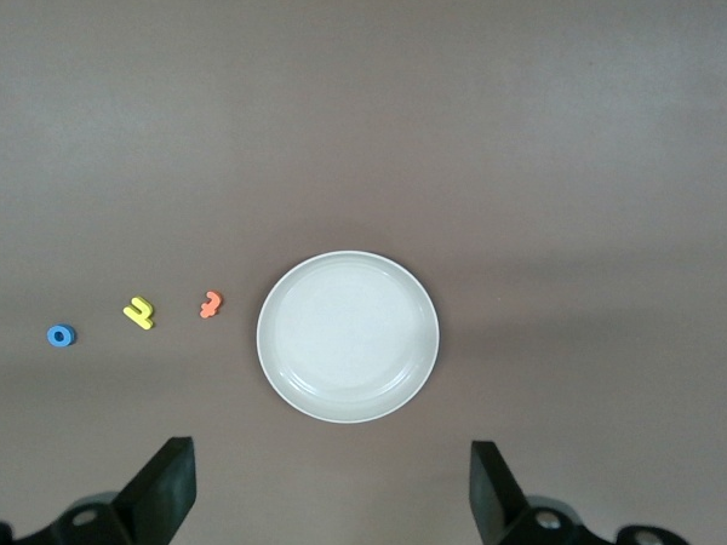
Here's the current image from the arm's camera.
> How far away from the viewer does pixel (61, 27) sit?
45.7 cm
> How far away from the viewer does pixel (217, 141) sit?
48.5 cm
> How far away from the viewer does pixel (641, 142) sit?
50.4 cm
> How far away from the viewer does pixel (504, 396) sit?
55.8 cm
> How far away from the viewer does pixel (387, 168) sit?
49.8 cm
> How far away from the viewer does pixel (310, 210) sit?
50.4 cm
